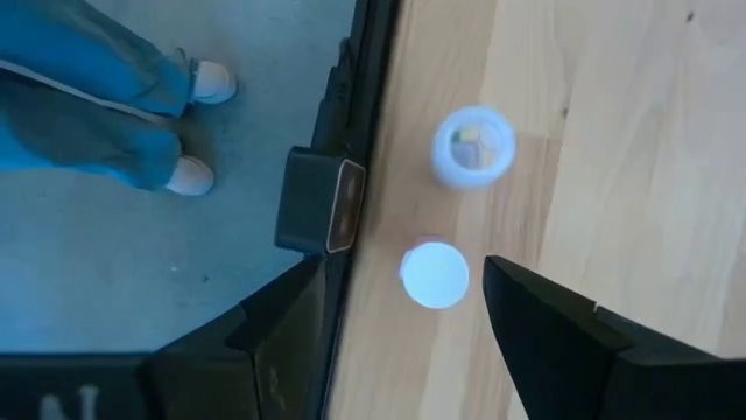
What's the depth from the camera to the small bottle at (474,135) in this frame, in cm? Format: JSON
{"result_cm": 14.4}
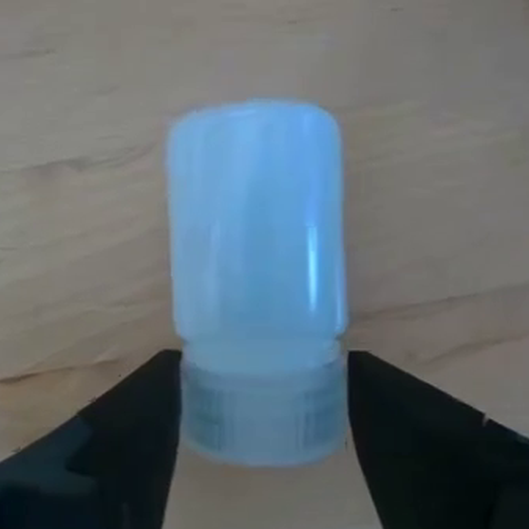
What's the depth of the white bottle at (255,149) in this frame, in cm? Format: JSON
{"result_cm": 9.4}
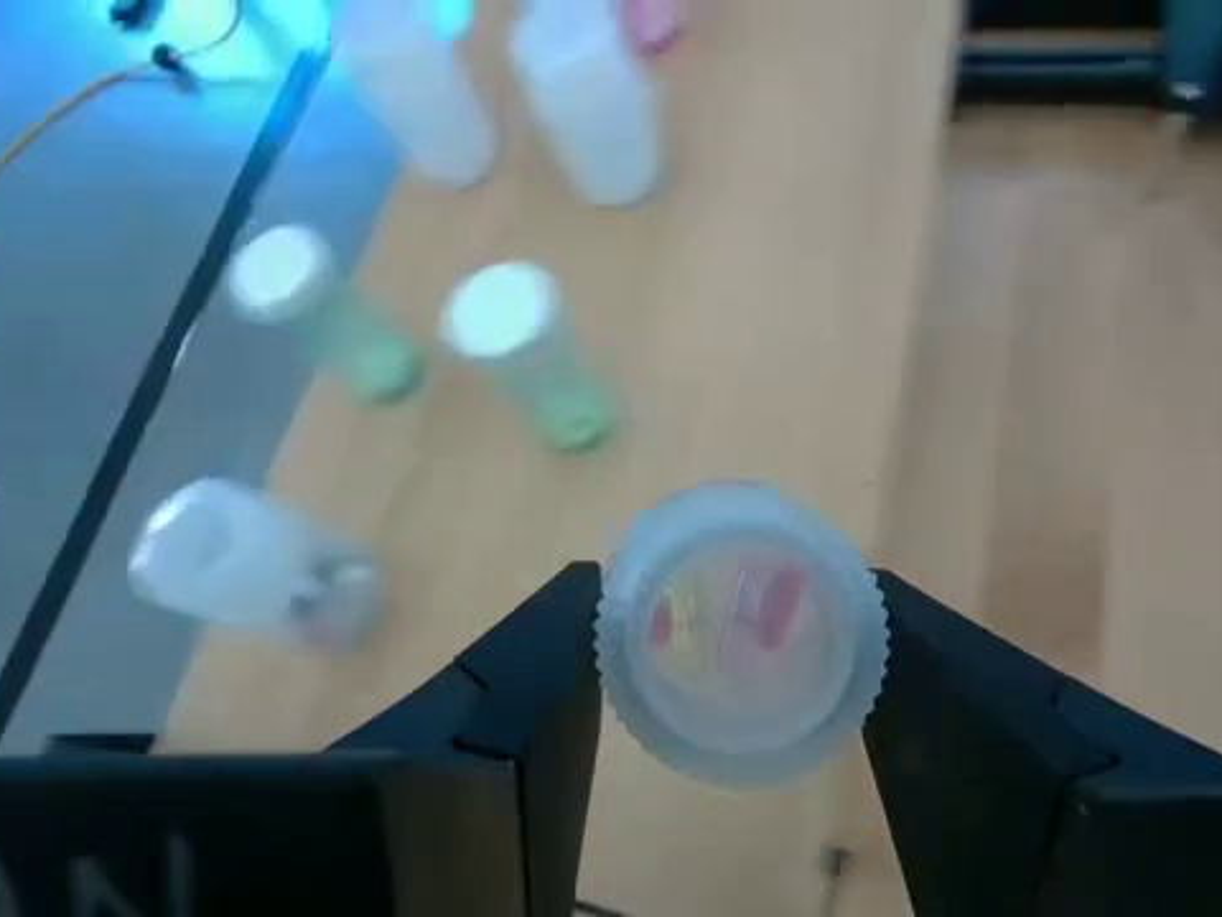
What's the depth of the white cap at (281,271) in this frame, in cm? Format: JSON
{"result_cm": 22.1}
